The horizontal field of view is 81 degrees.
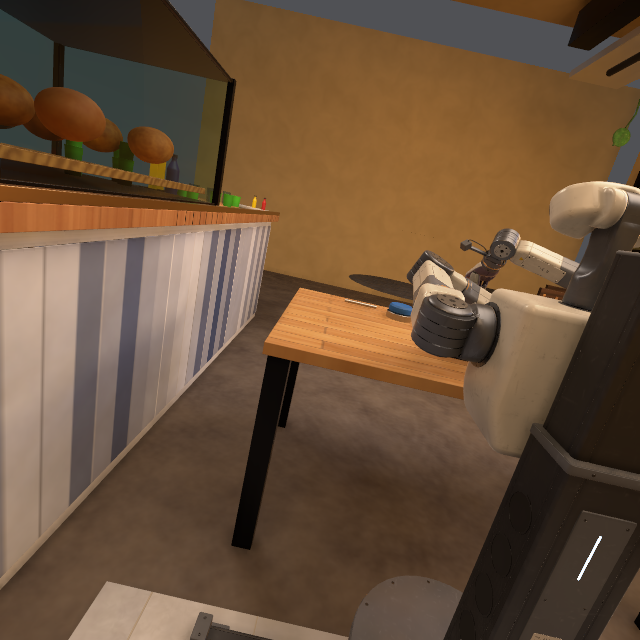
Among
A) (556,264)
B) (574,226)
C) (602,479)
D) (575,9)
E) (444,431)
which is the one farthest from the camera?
(575,9)

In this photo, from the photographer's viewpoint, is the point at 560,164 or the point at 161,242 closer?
the point at 161,242

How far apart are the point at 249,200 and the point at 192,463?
5504 millimetres

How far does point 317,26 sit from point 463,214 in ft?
12.063

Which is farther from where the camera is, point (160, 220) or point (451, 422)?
point (451, 422)

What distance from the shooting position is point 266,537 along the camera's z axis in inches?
54.61

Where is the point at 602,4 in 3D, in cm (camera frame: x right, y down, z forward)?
(277.7, -310.2, 369.2)

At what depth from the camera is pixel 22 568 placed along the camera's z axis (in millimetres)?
1104

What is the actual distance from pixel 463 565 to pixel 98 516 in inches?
53.90

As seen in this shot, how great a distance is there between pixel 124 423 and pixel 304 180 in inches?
217.38

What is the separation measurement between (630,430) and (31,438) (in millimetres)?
1316

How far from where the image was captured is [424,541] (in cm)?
153.2

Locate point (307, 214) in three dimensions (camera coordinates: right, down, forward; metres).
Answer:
(-0.214, -1.807, 6.431)

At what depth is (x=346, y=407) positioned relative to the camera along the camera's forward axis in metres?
2.479

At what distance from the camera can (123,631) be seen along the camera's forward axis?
100.1cm

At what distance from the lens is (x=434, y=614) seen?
0.967 metres

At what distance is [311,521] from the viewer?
150.4 centimetres

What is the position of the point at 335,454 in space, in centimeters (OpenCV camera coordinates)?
(8.1, 70.3, 196.3)

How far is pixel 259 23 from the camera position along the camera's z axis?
226.15 inches

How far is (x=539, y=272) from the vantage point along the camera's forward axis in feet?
3.426

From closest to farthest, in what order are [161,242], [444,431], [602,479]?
[602,479], [161,242], [444,431]

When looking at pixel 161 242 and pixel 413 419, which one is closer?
pixel 161 242

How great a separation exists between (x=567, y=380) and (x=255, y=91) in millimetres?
6729
